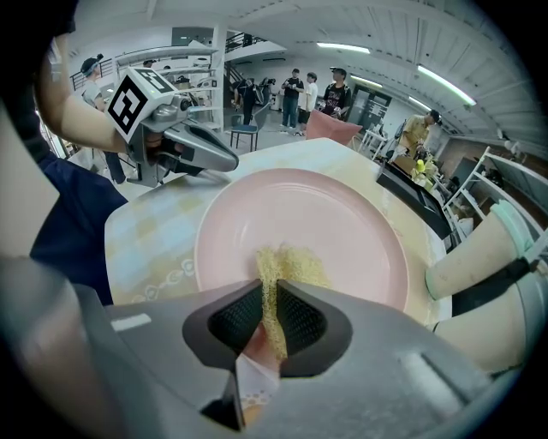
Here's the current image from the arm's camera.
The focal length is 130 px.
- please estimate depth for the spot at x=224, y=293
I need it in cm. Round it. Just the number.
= 8
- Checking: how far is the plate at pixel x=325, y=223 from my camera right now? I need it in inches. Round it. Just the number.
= 7
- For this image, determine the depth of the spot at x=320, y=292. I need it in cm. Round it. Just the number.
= 8
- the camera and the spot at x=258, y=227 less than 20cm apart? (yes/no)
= Yes.
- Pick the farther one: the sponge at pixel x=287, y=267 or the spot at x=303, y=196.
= spot at x=303, y=196
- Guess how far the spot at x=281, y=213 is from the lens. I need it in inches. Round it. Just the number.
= 7
